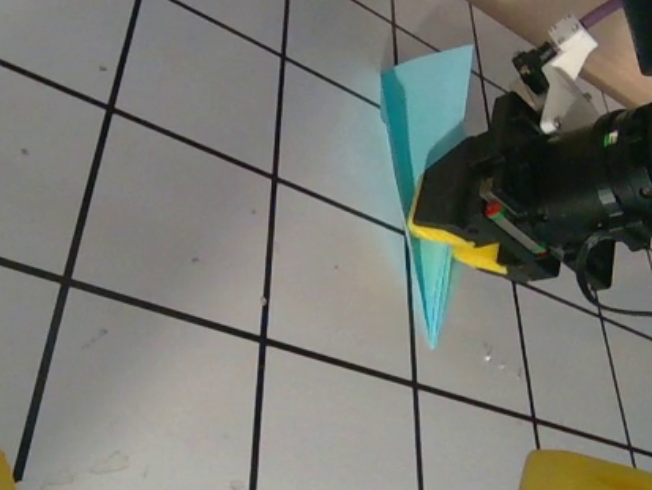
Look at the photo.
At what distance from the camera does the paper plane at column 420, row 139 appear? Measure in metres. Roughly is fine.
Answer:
0.42 metres.
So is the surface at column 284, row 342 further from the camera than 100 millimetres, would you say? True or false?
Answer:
True.
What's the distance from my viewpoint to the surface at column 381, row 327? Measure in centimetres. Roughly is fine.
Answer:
36 centimetres.
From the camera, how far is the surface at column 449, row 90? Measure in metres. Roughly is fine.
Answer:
0.41 metres.
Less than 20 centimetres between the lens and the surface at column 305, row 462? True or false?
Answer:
False.
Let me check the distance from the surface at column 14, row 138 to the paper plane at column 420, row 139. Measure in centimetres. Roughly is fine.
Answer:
25 centimetres.
